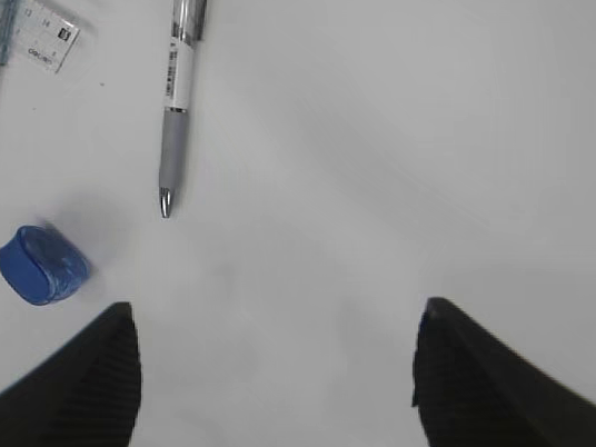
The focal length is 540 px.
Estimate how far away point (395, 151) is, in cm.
27.5
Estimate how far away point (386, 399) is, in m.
0.29
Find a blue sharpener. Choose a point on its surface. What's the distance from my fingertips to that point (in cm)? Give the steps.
Where the fingertips would meet: at (274, 316), depth ~ 12.1 cm
Blue sharpener: at (41, 266), depth ~ 25.7 cm
Ahead = object depth - fingertip depth = 25.7 - 12.1 = 13.6 cm
Right of the fingertips ~ -11.0 cm
Down from the fingertips ~ 0.5 cm
Straight-line distance = sqrt(ahead**2 + right**2 + down**2) = sqrt(13.6**2 + (-11.0)**2 + 0.5**2) = 17.5 cm
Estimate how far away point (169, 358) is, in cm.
29.6
